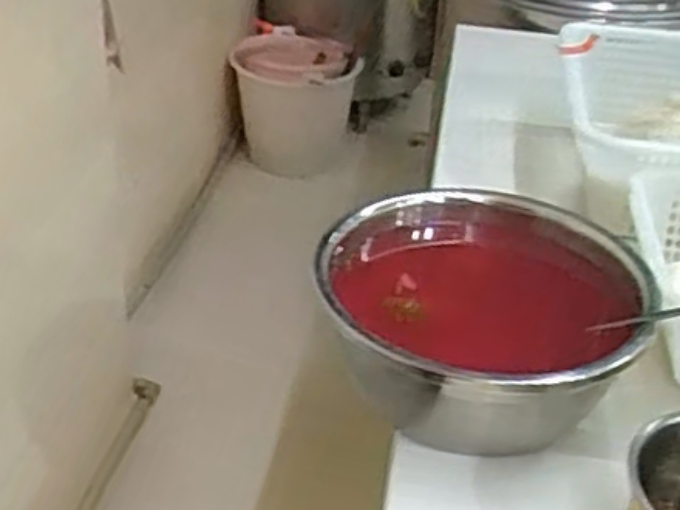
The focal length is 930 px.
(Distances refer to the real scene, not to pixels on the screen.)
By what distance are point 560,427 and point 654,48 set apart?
33.98 inches

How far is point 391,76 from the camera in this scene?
2.916 m

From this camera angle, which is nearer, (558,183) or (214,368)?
(558,183)

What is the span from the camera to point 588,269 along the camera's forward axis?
82.1cm

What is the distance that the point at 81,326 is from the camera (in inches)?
67.31

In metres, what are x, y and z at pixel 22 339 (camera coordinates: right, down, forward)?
(-0.503, 0.133, 1.499)

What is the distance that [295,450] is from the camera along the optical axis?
5.806ft

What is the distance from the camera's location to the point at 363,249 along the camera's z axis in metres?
0.838

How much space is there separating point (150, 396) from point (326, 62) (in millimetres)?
1124

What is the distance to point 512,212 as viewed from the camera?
0.853 metres

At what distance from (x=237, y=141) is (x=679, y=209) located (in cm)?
209.7

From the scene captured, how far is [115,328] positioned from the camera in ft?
6.154

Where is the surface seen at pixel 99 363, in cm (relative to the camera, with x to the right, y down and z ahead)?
(-46.0, 20.9, 180.5)

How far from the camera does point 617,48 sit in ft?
4.548

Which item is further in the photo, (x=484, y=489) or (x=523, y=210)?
(x=523, y=210)

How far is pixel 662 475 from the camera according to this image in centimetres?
63.8

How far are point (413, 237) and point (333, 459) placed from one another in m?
0.900

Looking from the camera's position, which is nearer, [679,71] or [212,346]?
[679,71]

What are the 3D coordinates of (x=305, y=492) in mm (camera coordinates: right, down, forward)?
(-63, 432, 1701)

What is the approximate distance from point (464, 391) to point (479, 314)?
0.750 feet

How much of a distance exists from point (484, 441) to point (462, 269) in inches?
8.21

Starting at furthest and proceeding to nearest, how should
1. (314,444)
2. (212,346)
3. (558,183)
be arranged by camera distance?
(212,346) → (314,444) → (558,183)

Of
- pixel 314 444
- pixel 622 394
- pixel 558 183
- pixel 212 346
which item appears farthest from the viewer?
pixel 212 346
